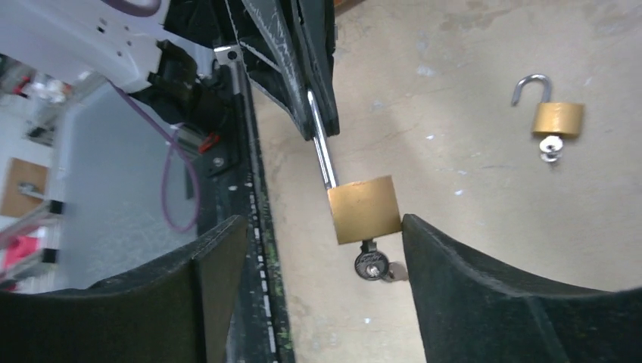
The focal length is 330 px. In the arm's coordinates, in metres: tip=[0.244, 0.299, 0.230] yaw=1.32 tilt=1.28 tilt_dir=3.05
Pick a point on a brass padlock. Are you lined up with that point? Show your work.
Brass padlock: pixel (366, 215)
Spot straight below the gripper: (430, 265)
Error right in the image ≈ 0.019 m, ignoring height (the point only appears left of the landing spot because of the viewpoint)
Error up in the image ≈ 0.001 m
Image right, in the arm's axes = (cos(yaw), sin(yaw)) = (cos(1.32), sin(1.32)) = (0.248, 0.969)
Image up, in the arm's axes = (-sin(yaw), cos(yaw)) = (-0.969, 0.248)
Move = error right · image right + error up · image up = 0.019 · (0.248, 0.969) + 0.001 · (-0.969, 0.248) = (0.004, 0.019) m
Target = tip + move = (0.244, 0.299) + (0.004, 0.019) = (0.248, 0.318) m
Length of the move = √(0.004² + 0.019²) = 0.019 m
Lined up (within 0.02 m)? 0.019 < 0.02, so yes
